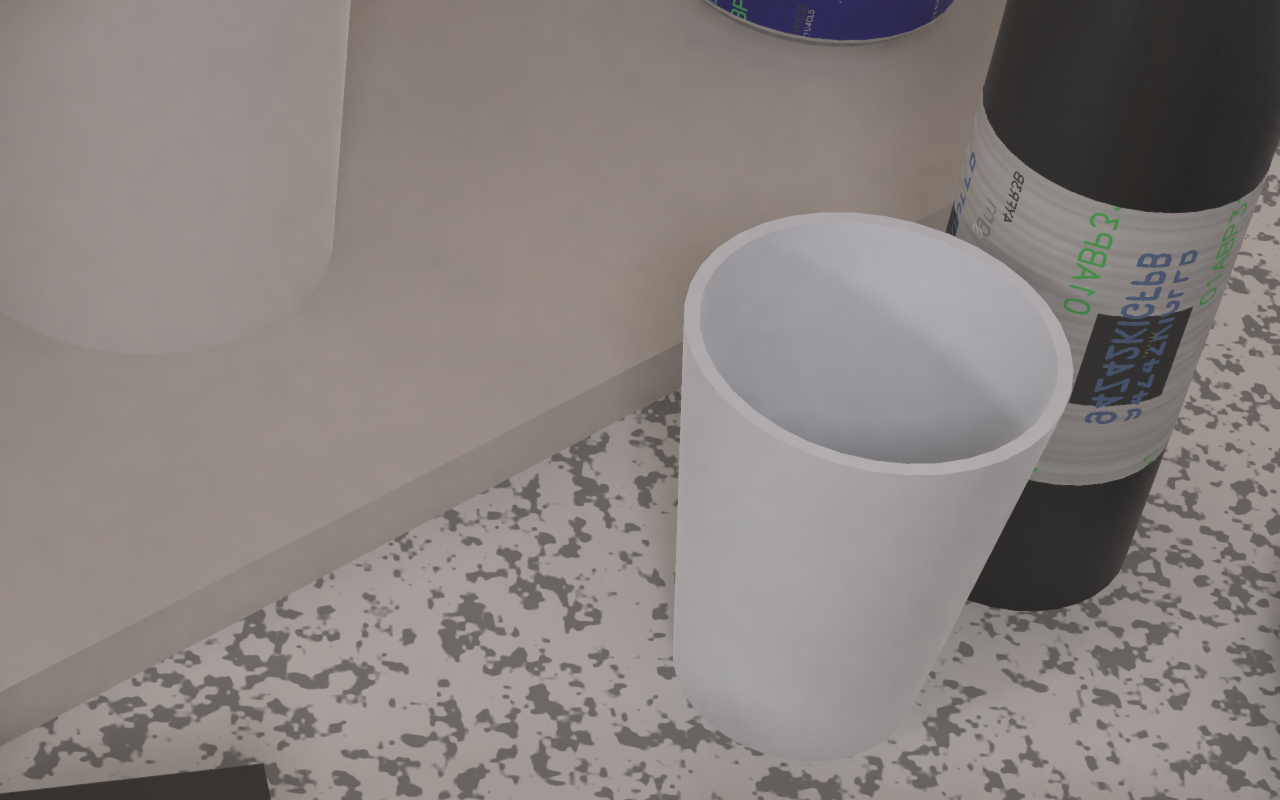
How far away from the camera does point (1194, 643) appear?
600mm

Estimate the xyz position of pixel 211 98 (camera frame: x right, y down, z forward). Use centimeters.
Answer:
(-8.9, -6.3, 55.6)

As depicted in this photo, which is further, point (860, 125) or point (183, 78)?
point (860, 125)

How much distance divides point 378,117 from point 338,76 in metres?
0.085

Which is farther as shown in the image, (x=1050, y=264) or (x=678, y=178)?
(x=678, y=178)

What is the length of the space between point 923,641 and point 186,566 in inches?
6.01

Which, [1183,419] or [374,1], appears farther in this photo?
[374,1]

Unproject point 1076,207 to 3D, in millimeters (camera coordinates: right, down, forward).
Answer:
(86, -38, 526)

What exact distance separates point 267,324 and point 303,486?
0.171 ft

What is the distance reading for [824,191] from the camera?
0.677 meters

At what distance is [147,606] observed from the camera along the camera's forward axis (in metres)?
0.544

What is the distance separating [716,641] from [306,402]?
0.376 ft

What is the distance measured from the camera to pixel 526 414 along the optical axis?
1.974 ft

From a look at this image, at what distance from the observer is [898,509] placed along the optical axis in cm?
49.5

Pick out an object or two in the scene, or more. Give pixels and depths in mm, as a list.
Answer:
- cup (818, 532): 502 mm

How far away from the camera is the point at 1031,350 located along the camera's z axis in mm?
529

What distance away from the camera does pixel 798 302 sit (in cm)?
54.9

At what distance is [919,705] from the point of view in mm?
575
